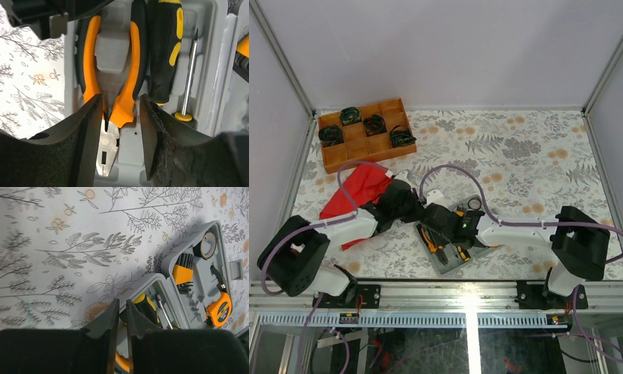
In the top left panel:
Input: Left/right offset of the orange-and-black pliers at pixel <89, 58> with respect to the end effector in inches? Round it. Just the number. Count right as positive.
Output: -1
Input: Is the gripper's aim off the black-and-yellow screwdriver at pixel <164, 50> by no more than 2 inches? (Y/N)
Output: Y
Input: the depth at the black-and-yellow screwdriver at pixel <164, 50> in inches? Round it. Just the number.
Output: 6
